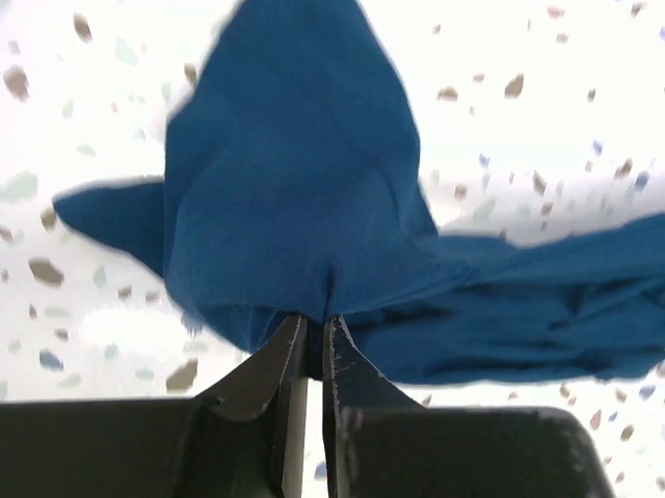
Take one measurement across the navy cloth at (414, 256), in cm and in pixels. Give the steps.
True size ≈ 36.7 cm
Edge pixels: (190, 100), (584, 375)
Size in the image = √((584 - 190)² + (375 - 100)²) = 480 px
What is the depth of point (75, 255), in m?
0.251
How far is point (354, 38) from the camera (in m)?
0.278
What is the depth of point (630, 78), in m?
0.341
